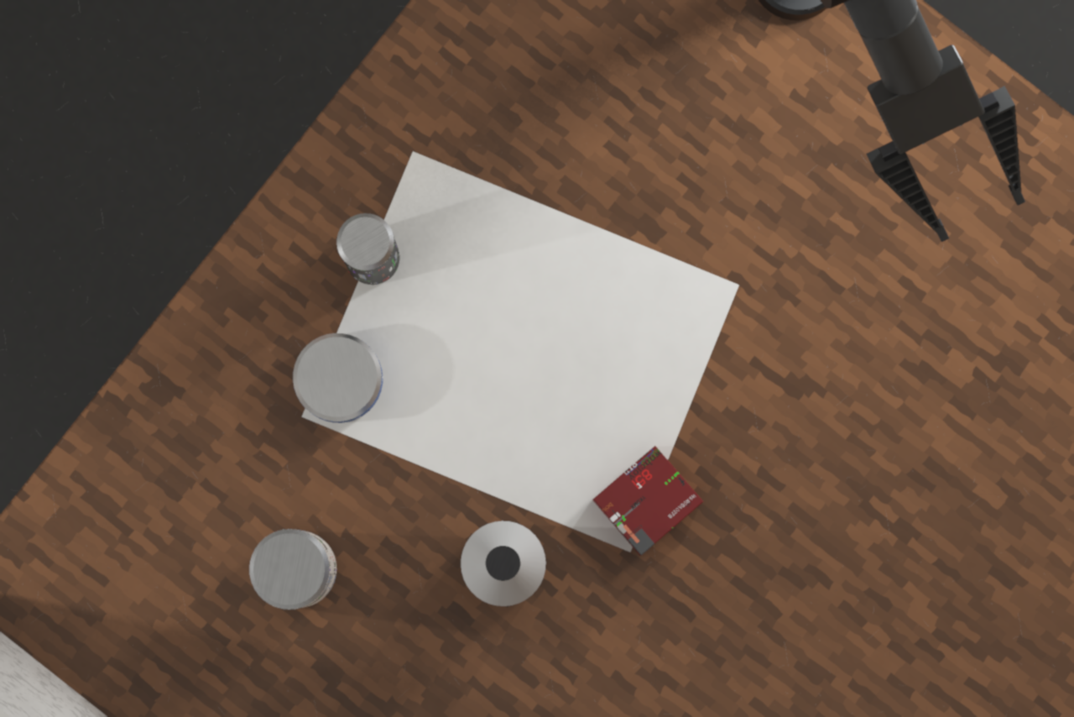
Input: So how far away from us is the surface at column 659, row 501 in this picture? Round it.
Output: I'd estimate 253 centimeters.
Input: How far apart, point to point, are the box @ column 648, row 500 and the can @ column 292, row 568? Round it.
Output: 35 centimeters or so.
Input: Could you work out the distance between the surface at column 304, row 537 and the surface at column 201, row 511? Round it.
Output: I'd say 16 centimeters.
